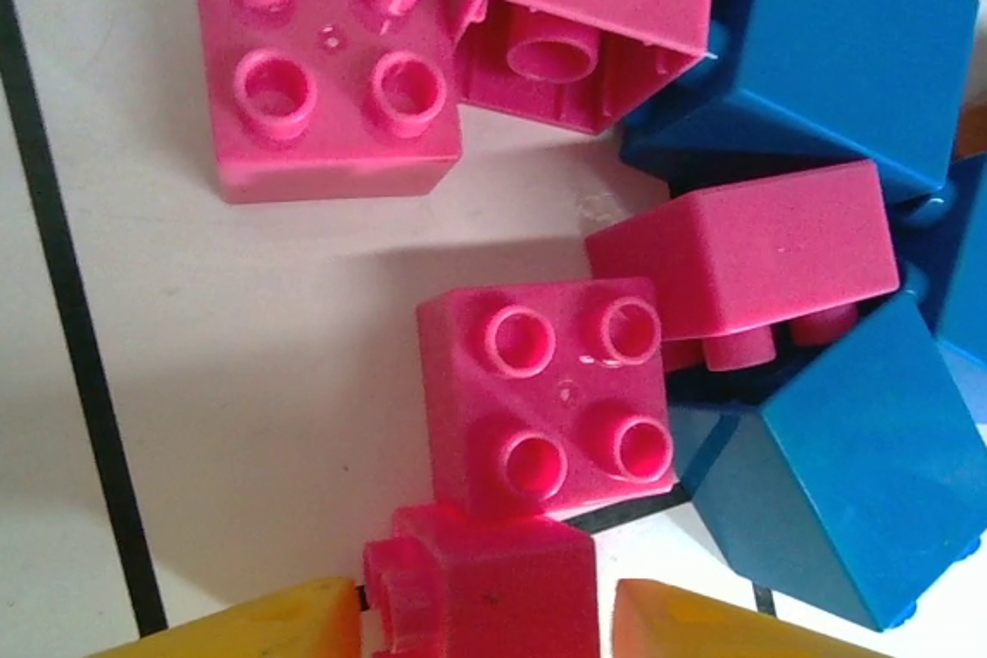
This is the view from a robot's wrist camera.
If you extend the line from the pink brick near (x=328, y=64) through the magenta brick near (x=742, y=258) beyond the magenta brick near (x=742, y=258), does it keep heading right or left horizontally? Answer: right
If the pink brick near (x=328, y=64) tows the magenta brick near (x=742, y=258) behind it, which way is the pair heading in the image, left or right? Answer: left
